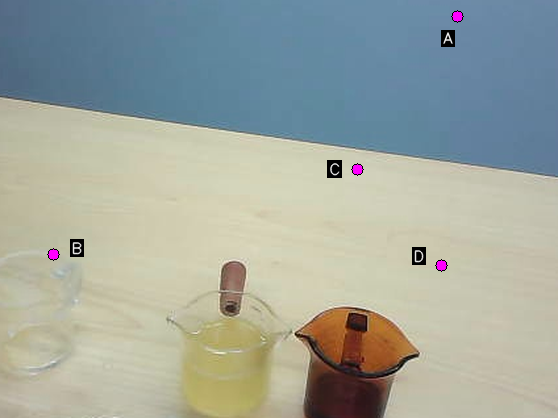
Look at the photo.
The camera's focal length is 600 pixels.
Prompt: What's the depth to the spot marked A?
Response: It's roughly 173.2 centimetres from the lens.

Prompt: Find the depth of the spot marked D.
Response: About 54.5 centimetres from the camera.

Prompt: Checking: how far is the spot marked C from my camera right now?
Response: It's 70.3 centimetres away.

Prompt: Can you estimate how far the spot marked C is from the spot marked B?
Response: My estimate is 35.7 centimetres.

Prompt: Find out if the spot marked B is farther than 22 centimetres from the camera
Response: Yes

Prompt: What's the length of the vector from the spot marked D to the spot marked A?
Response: It comes to 137.6 centimetres.

